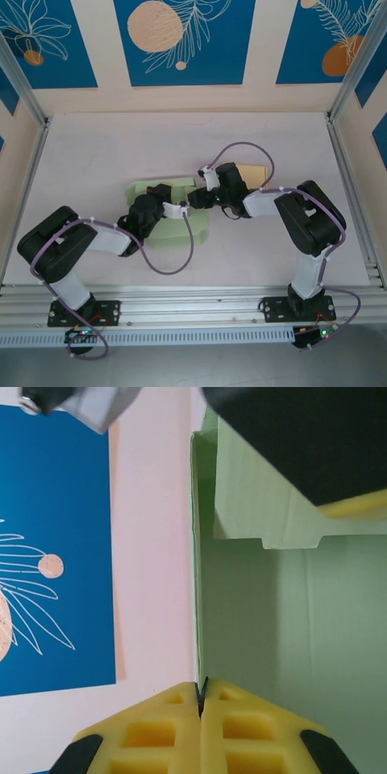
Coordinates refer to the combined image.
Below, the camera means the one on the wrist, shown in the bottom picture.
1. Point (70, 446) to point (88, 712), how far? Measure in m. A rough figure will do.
Approx. 0.41 meters.
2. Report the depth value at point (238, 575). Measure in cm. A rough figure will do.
Approx. 12 centimeters.
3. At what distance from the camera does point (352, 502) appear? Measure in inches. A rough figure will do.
Approx. 3 inches.
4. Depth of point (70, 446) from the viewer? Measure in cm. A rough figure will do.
Approx. 47 centimeters.
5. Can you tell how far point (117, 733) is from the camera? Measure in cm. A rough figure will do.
Approx. 6 centimeters.
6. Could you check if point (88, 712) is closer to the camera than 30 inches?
Yes.
